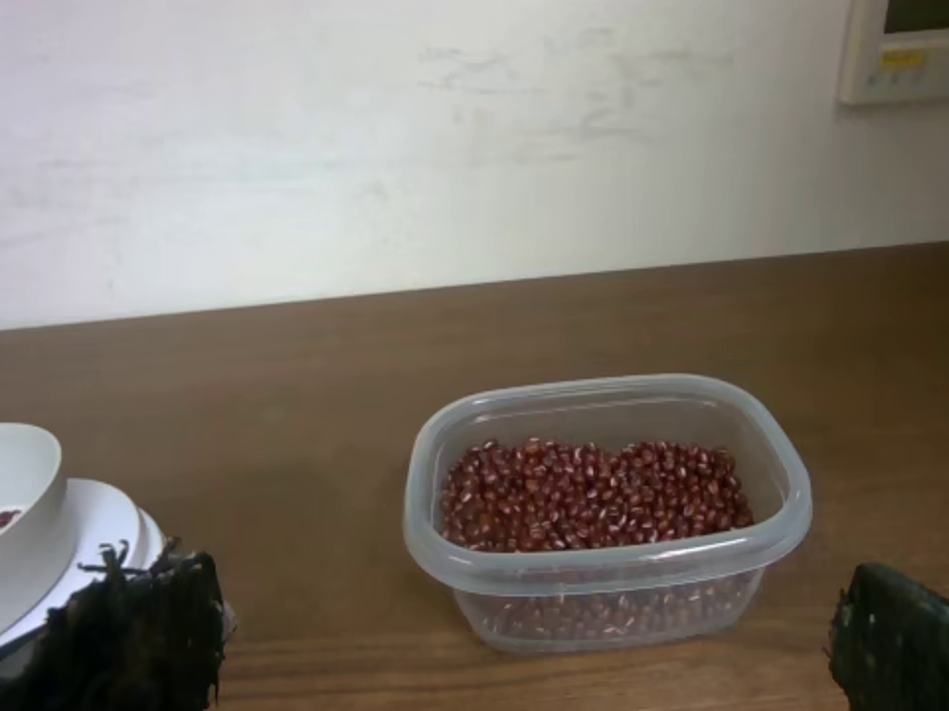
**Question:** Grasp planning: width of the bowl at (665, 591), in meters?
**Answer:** 0.154 m.

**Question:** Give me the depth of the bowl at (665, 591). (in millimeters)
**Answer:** 243 mm.

